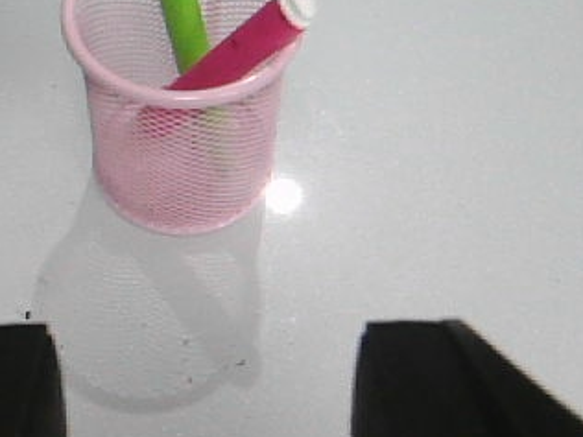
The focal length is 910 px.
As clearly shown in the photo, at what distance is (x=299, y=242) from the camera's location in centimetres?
39.6

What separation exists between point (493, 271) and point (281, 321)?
0.093 meters

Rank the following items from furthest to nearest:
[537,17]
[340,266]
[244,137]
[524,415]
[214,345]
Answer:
[537,17]
[340,266]
[214,345]
[244,137]
[524,415]

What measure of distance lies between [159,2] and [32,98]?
104 mm

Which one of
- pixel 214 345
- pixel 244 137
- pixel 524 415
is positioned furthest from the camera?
pixel 214 345

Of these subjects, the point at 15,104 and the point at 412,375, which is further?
the point at 15,104

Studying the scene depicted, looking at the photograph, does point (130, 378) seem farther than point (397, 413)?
Yes

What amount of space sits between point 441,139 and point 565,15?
108 mm

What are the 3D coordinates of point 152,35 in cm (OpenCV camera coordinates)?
(-6.0, -8.0, 38.8)

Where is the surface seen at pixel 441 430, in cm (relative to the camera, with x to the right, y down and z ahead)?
(1.5, 2.1, 9.6)

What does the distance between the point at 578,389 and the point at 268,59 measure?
0.580ft

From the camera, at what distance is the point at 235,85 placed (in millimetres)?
310

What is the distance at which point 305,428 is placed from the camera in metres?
0.355

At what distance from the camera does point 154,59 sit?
1.316 ft

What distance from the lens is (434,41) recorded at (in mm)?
462

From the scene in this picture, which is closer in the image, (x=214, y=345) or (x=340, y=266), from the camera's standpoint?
(x=214, y=345)

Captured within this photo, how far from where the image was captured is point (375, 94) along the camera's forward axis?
44.1 cm

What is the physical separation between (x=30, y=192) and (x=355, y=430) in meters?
0.305

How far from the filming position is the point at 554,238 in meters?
0.409

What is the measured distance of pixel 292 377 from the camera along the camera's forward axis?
1.195 ft

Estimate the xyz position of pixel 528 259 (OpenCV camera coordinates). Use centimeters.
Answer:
(9.9, 1.6, 40.2)

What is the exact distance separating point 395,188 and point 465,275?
0.049 m

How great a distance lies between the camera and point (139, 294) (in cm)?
37.5
